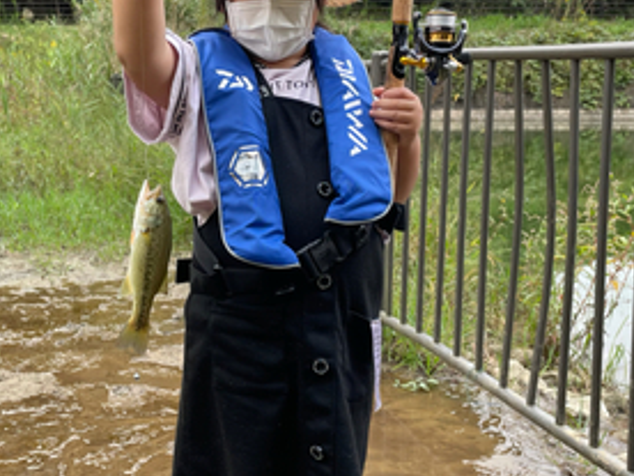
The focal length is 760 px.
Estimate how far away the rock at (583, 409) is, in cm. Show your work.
Endpoints: (565, 406), (609, 412)
Physical span ≈ 16.6 cm
Span in pixels = √((609 - 565)² + (412 - 406)²) = 44 px
Depth = focal length × physical span / span in pixels = 760 × 16.6 / 44 = 286.7 cm
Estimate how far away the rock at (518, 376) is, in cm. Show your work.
Endpoints: (520, 361), (516, 392)
Physical span ≈ 13.0 cm
Span in pixels = √((520 - 516)² + (392 - 361)²) = 31 px
Depth = focal length × physical span / span in pixels = 760 × 13.0 / 31 = 318.7 cm
